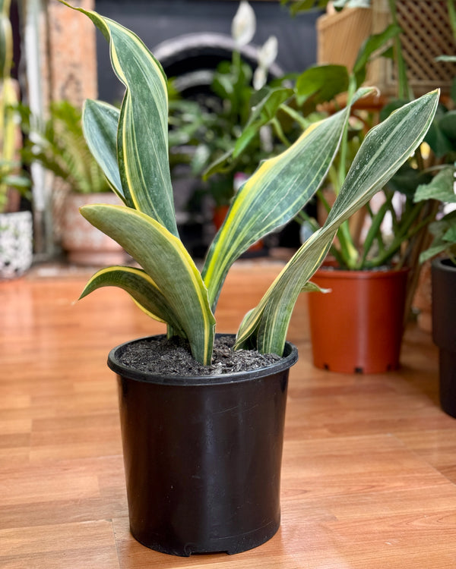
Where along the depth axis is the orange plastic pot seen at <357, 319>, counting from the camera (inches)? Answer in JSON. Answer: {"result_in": 68.1}
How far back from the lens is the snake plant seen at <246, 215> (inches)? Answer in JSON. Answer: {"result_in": 44.2}
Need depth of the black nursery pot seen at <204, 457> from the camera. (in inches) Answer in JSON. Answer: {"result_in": 41.4}
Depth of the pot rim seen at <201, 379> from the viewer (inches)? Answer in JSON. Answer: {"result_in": 40.6}
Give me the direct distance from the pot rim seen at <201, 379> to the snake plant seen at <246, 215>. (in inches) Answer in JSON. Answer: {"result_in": 7.8}
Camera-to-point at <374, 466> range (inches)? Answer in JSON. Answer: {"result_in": 51.5}
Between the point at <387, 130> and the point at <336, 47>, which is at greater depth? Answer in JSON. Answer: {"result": "point at <336, 47>"}
